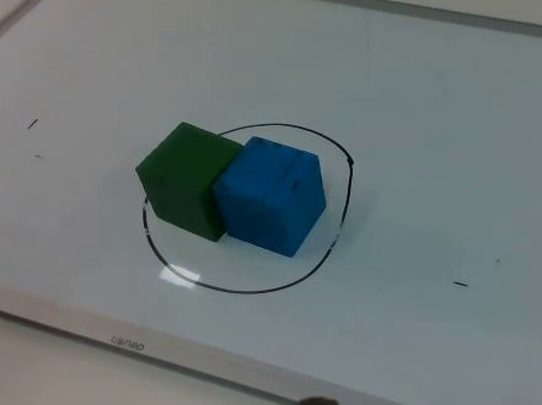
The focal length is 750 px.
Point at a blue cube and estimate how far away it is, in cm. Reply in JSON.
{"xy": [271, 201], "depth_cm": 45.6}
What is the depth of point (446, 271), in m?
0.480
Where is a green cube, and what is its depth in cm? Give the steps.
Pixel: (178, 174)
Edge pixels: (172, 222), (206, 132)
Size in pixels = sqrt((206 - 172)^2 + (222 - 132)^2) = 96 px
Actual size ≈ 6.6 cm
Depth = focal length * actual size / size in pixels = 750 * 6.6 / 96 = 51.6 cm
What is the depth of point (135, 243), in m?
0.508
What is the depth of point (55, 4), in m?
0.701
